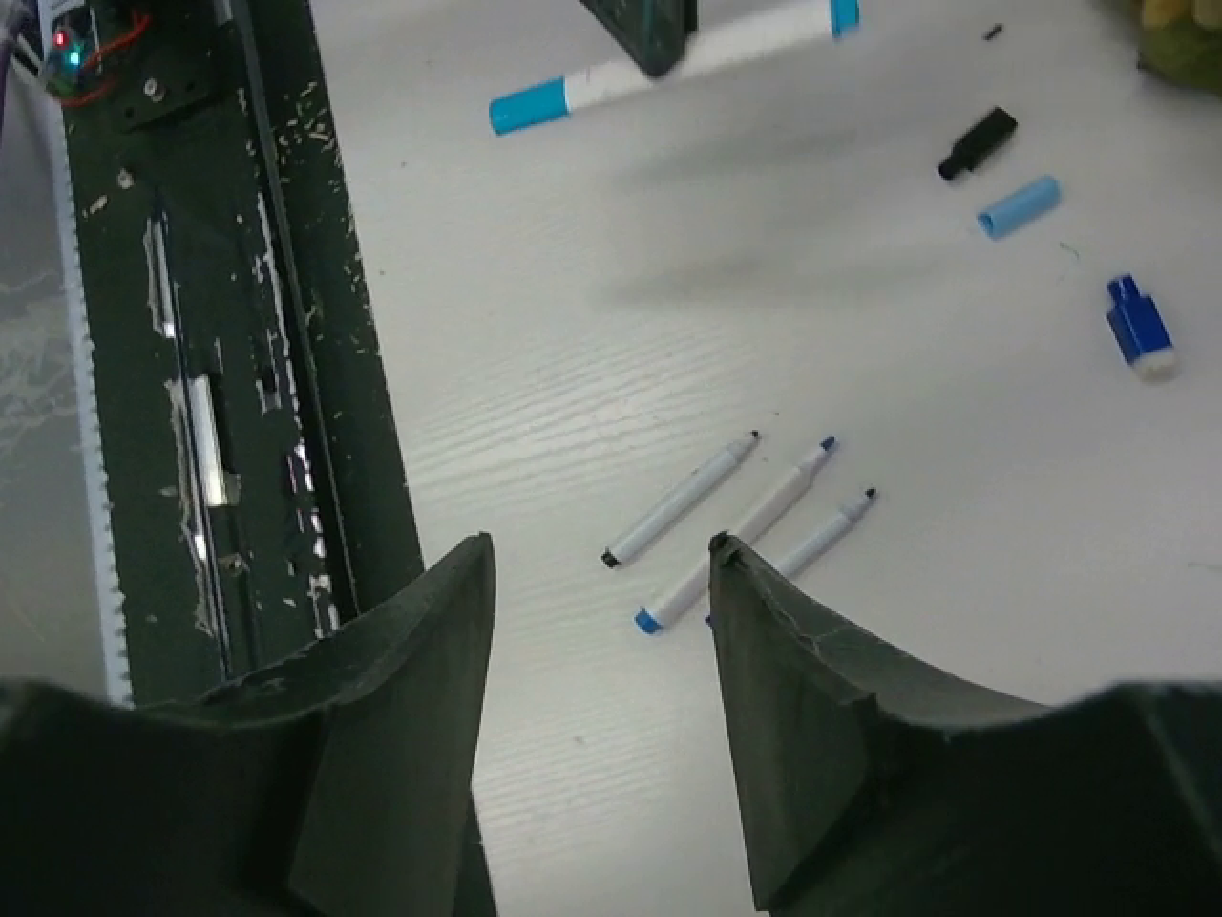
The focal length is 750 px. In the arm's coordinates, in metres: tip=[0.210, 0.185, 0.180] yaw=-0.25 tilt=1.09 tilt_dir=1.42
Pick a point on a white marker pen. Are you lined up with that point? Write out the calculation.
White marker pen: pixel (690, 491)
Where the gripper would land if lowered straight down: (678, 577)
Offset right in the picture ≈ 0.006 m
Offset up in the picture ≈ 0.036 m
Picture right, in the arm's axes = (cos(yaw), sin(yaw)) = (cos(-0.25), sin(-0.25)) = (0.969, -0.247)
Picture up, in the arm's axes = (-sin(yaw), cos(yaw)) = (0.247, 0.969)
Move = offset right * picture right + offset up * picture up = 0.006 * (0.969, -0.247) + 0.036 * (0.247, 0.969) = (0.015, 0.033) m
New position = tip + move = (0.210, 0.185) + (0.015, 0.033) = (0.225, 0.218) m
Length of the move = sqrt(0.015^2 + 0.033^2) = 0.036 m
Lined up (within 0.02 m)? 0.036 >= 0.02, so no
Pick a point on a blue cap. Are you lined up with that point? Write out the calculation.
Blue cap: pixel (531, 106)
Where the gripper would land if lowered straight down: (678, 577)
Offset right in the picture ≈ -0.037 m
Offset up in the picture ≈ 0.153 m
Picture right, in the arm's axes = (cos(yaw), sin(yaw)) = (cos(-0.25), sin(-0.25)) = (0.969, -0.247)
Picture up, in the arm's axes = (-sin(yaw), cos(yaw)) = (0.247, 0.969)
Move = offset right * picture right + offset up * picture up = -0.037 * (0.969, -0.247) + 0.153 * (0.247, 0.969) = (0.002, 0.157) m
New position = tip + move = (0.210, 0.185) + (0.002, 0.157) = (0.212, 0.342) m
Length of the move = sqrt(0.002^2 + 0.157^2) = 0.157 m
Lined up (within 0.02 m)? 0.157 >= 0.02, so no
